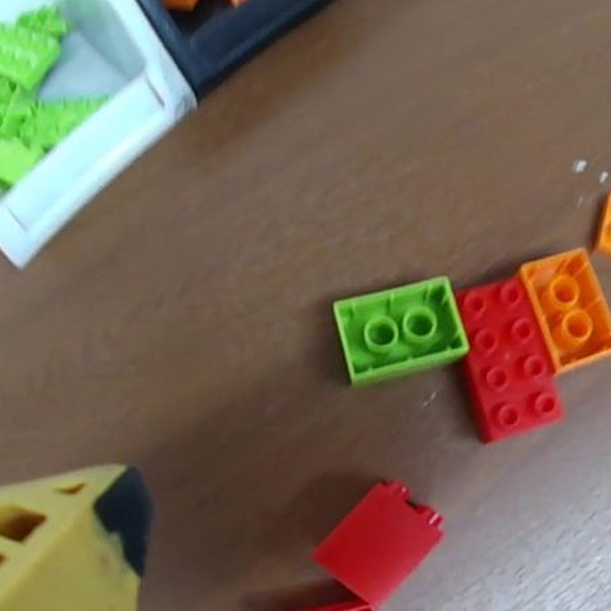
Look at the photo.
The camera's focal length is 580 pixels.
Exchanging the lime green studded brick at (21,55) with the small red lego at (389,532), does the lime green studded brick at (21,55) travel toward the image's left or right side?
right

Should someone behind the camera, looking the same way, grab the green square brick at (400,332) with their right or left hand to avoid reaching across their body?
right

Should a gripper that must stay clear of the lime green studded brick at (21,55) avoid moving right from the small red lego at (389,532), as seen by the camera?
no

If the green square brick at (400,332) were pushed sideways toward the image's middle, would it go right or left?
left

